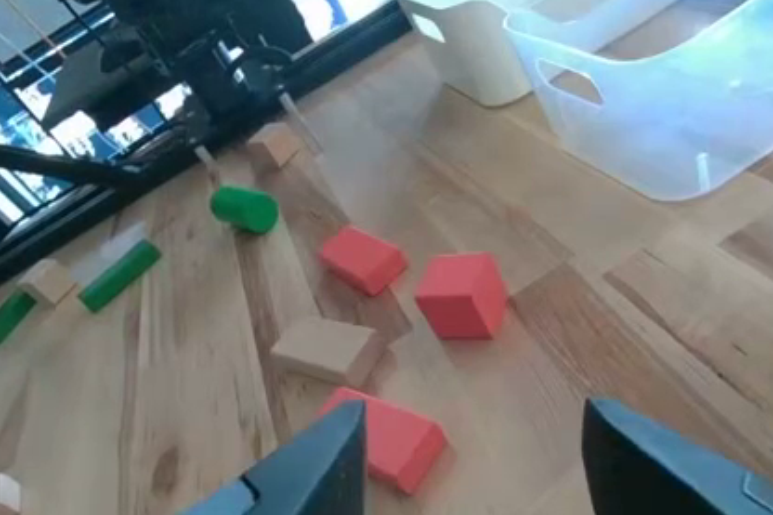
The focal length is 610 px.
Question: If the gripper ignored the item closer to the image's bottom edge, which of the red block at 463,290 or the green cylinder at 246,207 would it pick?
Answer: The green cylinder.

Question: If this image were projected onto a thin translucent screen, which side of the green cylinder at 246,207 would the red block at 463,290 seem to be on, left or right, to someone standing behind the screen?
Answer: Left.

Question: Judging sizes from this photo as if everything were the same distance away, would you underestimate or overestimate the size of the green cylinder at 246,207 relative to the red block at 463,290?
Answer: Underestimate.

